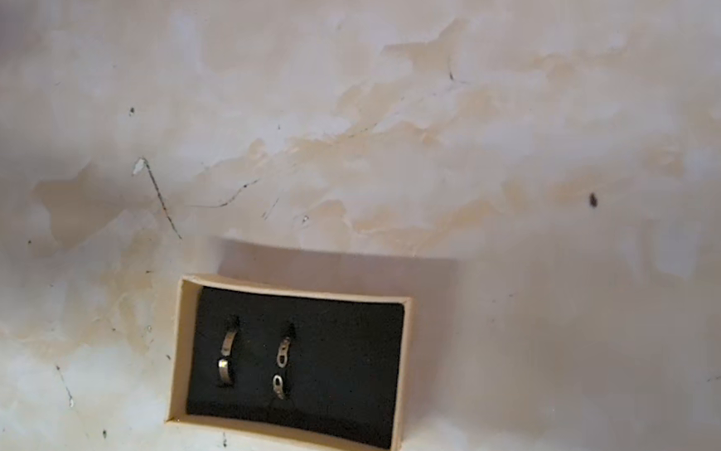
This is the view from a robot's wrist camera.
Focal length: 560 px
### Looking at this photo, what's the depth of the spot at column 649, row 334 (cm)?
Approximately 17.9 cm.

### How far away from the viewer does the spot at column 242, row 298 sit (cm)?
Approximately 18.8 cm.

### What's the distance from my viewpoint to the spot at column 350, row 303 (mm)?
Approximately 182 mm.

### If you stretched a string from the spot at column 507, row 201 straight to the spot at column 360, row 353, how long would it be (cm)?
Approximately 6.9 cm.

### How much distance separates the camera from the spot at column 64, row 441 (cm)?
Approximately 20.8 cm.

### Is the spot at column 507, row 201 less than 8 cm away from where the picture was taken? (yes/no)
No.

